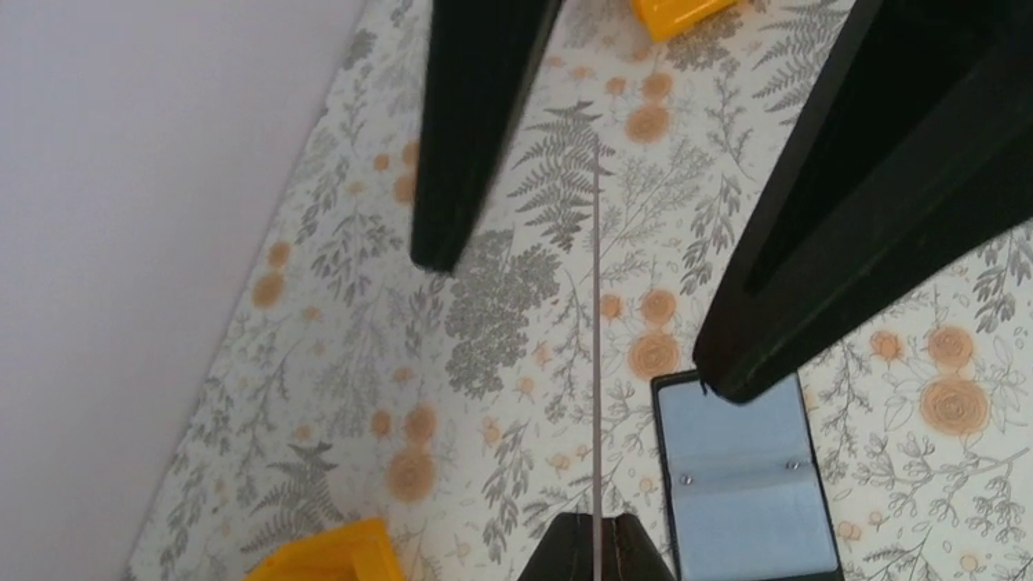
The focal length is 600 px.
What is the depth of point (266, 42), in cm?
59.8
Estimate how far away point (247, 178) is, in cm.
60.4
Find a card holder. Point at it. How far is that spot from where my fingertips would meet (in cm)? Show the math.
Where the fingertips would meet: pixel (598, 545), depth: about 9.5 cm
Card holder: pixel (753, 544), depth: about 38.3 cm
Forward = object depth - fingertip depth = 38.3 - 9.5 = 28.8 cm
Right of the fingertips: about 10.5 cm
Down from the fingertips: about 10.4 cm
Total distance = sqrt(forward^2 + right^2 + down^2) = sqrt(28.8^2 + 10.5^2 + 10.4^2) = 32.4 cm
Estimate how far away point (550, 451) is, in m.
0.457
